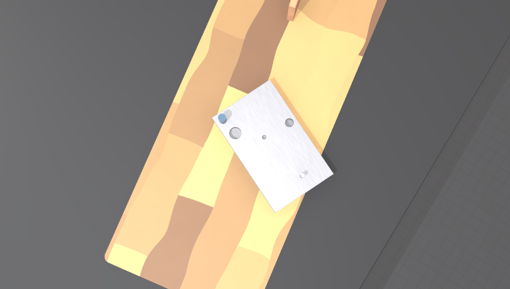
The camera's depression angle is 85 deg.
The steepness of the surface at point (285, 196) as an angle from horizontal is 0 deg.
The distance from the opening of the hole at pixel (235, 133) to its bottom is 1.2 cm.
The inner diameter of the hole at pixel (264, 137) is 0.7 cm.
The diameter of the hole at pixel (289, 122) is 1.3 cm.
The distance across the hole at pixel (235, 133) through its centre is 1.9 cm.
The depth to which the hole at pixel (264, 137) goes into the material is 0.7 cm.
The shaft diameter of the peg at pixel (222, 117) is 1.2 cm.
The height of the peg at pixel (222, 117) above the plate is 2.8 cm.
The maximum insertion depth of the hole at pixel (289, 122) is 1.3 cm.
